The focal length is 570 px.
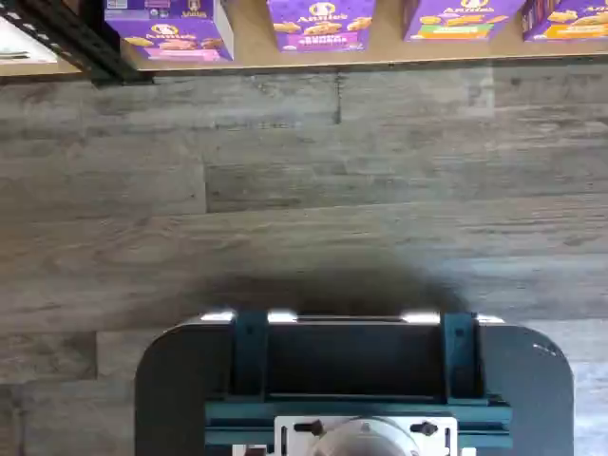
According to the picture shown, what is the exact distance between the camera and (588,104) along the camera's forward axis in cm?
98.5

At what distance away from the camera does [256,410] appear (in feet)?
1.908

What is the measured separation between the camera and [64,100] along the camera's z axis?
1006mm

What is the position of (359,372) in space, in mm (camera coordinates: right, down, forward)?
(54, 154, 656)

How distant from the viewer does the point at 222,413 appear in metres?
0.586

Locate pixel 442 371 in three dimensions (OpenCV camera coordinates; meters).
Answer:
(0.145, 0.148, 0.639)

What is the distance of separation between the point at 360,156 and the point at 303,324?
0.419 m

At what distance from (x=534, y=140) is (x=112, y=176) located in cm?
73.0

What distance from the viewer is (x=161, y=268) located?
99.9 cm

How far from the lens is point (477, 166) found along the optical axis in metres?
0.986

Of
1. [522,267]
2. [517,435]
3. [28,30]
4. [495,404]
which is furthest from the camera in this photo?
[522,267]

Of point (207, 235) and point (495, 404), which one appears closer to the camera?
point (495, 404)

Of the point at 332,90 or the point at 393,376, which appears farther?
the point at 332,90

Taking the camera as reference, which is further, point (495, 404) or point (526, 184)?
point (526, 184)

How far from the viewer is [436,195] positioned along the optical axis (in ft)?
3.237

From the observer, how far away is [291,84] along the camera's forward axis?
3.268 ft

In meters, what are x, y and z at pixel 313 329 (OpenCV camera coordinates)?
(0.002, 0.105, 0.660)

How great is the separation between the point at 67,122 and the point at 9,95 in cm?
11.4

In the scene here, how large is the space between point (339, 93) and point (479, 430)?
618mm

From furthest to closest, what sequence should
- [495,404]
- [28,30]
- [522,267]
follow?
1. [522,267]
2. [28,30]
3. [495,404]

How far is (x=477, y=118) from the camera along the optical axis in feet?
3.241

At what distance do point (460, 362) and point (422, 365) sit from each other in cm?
4.4

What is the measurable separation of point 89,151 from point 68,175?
5.5cm
